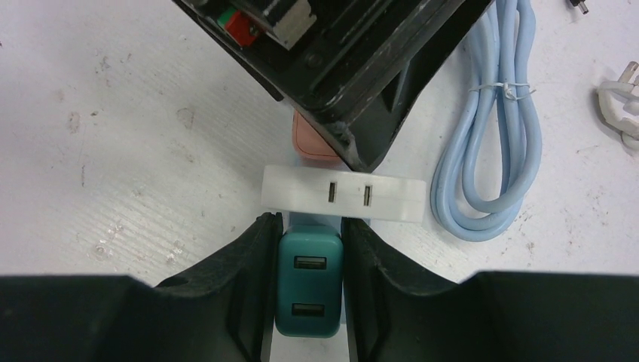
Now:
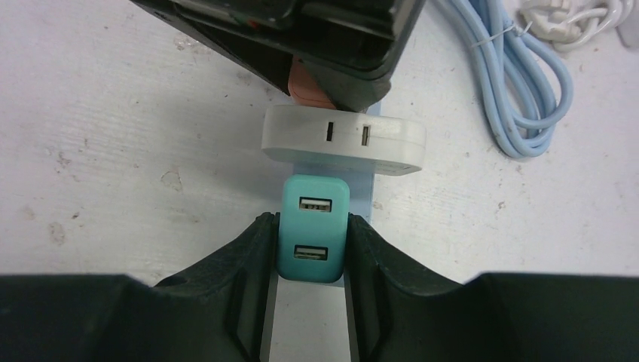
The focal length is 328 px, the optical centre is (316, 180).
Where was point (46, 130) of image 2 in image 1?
[102, 35]
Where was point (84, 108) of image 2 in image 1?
[140, 28]
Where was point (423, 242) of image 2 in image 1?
hidden
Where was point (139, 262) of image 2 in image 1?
[128, 175]
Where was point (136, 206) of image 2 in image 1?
[146, 126]
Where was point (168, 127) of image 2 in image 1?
[202, 70]
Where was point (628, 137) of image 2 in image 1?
out of view
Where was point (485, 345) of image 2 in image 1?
on the gripper
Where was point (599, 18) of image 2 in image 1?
out of view
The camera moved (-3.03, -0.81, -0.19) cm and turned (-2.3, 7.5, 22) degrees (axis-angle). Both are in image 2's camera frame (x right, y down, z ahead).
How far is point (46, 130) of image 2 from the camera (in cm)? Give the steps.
In image 1: (102, 35)
Lens distortion: small
Corrected for the turn = (102, 35) rotated by (2.3, -7.5, -22) degrees = (-17, 114)
Shift in x = -17 - 46 = -63 px
Pixels from centre = -17 - 316 = -333 px
Depth = (focal length * move right - pixels from centre * move ahead) / shift = (328 * (-3.03) - (-333) * (-0.19)) / (-63) = (-993.84 - 63.27) / (-63) = -1057.11 / (-63) = 16.8 cm
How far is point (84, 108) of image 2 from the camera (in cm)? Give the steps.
In image 1: (140, 28)
Lens distortion: small
Corrected for the turn = (140, 28) rotated by (2.3, -7.5, -22) degrees = (24, 92)
Shift in x = 24 - 84 = -60 px
Pixels from centre = 24 - 316 = -292 px
Depth = (focal length * move right - pixels from centre * move ahead) / shift = (328 * (-3.03) - (-292) * (-0.19)) / (-60) = (-993.84 - 55.48) / (-60) = -1049.32 / (-60) = 17.5 cm
